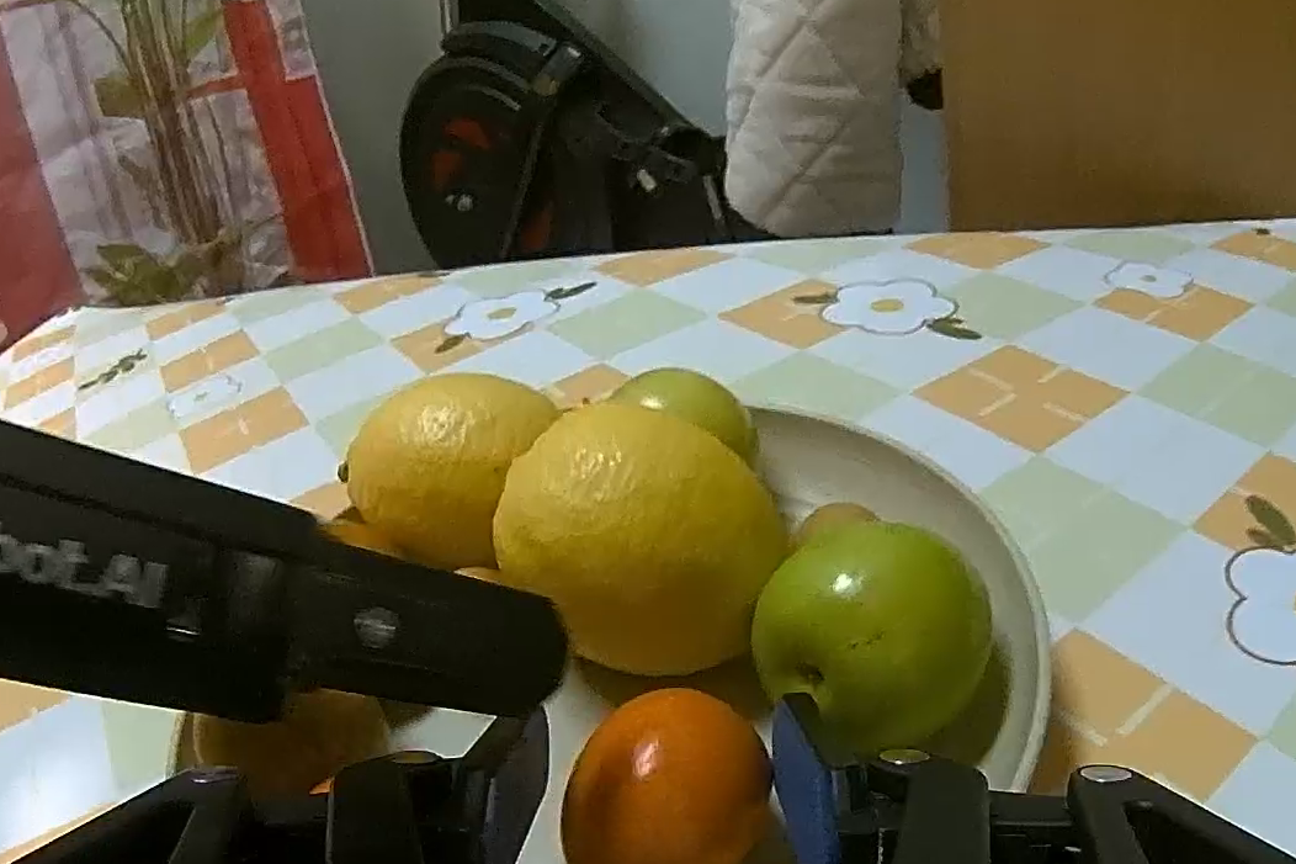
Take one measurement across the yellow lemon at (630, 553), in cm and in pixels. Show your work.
Physical span ≈ 5.3 cm
Edges: (588, 658), (684, 420)
Apparent span = sqrt((684 - 588)^2 + (658 - 420)^2) = 257 px
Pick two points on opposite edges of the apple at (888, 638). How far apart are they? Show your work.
Physical span ≈ 4.5 cm
Edges: (777, 569), (974, 692)
Apparent span = sqrt((974 - 777)^2 + (692 - 569)^2) = 232 px
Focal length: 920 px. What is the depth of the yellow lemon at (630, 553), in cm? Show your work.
Distance = focal length * physical span / apparent span = 920 * 5.3 / 257 = 19.0 cm
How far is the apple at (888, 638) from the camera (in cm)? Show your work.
Distance = focal length * physical span / apparent span = 920 * 4.5 / 232 = 17.8 cm
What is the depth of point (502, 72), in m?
1.163
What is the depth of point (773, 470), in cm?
25.0
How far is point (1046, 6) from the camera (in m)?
0.464
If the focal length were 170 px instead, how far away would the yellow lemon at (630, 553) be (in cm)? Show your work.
Distance = focal length * physical span / apparent span = 170 * 5.3 / 257 = 3.5 cm
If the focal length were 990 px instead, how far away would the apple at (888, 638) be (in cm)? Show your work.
Distance = focal length * physical span / apparent span = 990 * 4.5 / 232 = 19.2 cm
